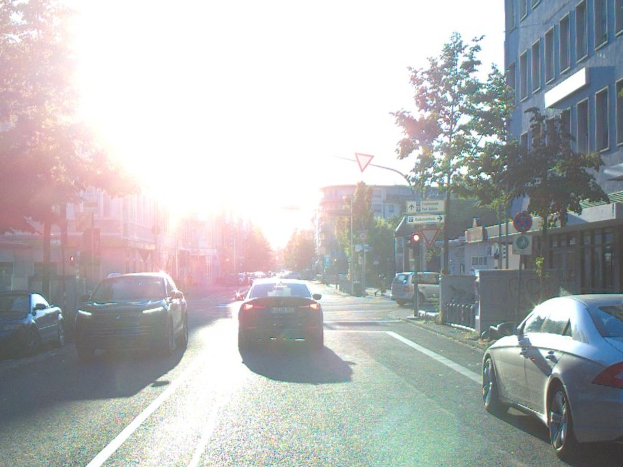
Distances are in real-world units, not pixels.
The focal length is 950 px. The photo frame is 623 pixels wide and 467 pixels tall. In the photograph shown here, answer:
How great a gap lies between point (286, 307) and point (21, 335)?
18.1ft

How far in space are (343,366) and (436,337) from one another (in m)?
9.10

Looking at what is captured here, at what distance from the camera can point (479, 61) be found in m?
31.5

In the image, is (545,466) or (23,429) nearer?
(545,466)

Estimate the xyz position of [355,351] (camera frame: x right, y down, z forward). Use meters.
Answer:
(0.91, 2.33, 19.52)

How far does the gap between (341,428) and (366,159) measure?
27797 millimetres

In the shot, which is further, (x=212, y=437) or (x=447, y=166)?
(x=447, y=166)

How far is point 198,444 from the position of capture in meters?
8.43

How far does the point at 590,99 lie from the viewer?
30.1 metres

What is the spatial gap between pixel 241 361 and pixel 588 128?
1721 cm

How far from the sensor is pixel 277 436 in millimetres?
9003

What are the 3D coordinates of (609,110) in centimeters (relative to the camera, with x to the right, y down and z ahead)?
(886, -349, 2831)

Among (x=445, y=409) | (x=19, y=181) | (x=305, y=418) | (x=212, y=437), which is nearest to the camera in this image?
(x=212, y=437)

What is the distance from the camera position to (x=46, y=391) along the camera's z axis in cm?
1332

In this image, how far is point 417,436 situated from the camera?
9.18 m

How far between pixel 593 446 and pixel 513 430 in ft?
4.25

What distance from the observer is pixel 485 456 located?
8239 mm

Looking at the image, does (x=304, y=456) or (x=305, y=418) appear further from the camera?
(x=305, y=418)

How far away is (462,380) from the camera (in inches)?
566

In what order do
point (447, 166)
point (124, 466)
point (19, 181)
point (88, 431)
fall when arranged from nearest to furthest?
point (124, 466) < point (88, 431) < point (19, 181) < point (447, 166)

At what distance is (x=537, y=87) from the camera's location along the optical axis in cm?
3672

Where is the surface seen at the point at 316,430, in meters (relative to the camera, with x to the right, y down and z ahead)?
(0.05, 1.86, 9.31)

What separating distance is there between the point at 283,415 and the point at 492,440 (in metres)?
2.45
